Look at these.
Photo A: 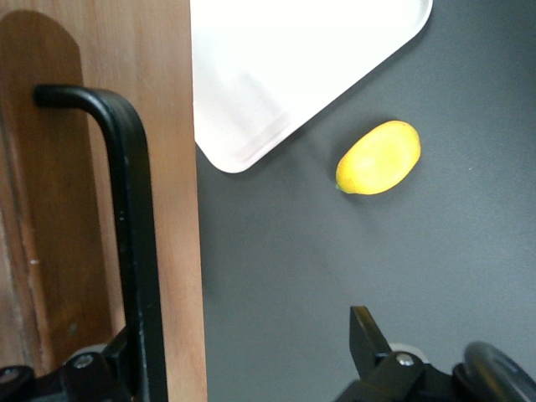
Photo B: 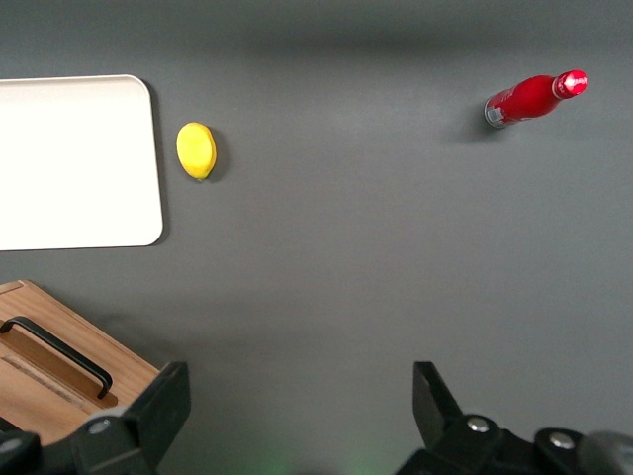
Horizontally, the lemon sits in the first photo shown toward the right.
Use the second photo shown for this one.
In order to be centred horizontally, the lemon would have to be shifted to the right.
